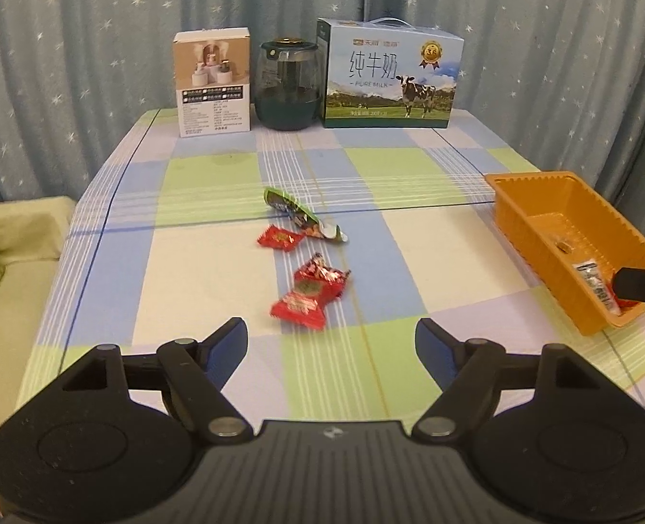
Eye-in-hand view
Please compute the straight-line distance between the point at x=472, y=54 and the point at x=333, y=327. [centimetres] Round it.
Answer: around 84 cm
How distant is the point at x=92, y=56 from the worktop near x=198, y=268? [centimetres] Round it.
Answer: around 69 cm
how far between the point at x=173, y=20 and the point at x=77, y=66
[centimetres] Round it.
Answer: around 28 cm
